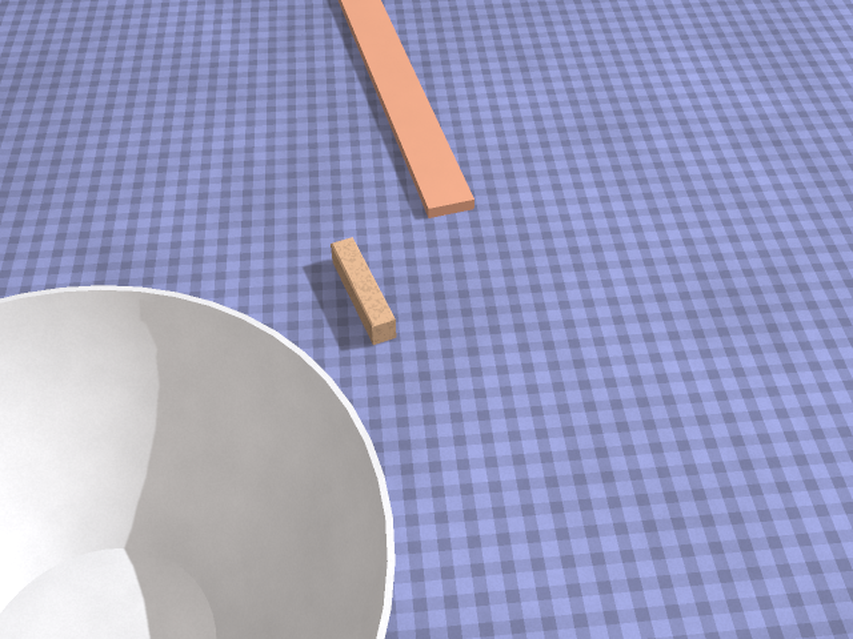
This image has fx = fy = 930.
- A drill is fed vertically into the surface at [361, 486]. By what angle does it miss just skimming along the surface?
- About 26 deg
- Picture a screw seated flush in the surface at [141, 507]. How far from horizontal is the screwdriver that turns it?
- About 46 deg
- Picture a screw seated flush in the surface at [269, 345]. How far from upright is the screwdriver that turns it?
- About 67 deg
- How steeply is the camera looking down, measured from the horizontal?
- About 50 deg
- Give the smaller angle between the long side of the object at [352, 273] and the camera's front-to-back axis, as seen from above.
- About 23 deg
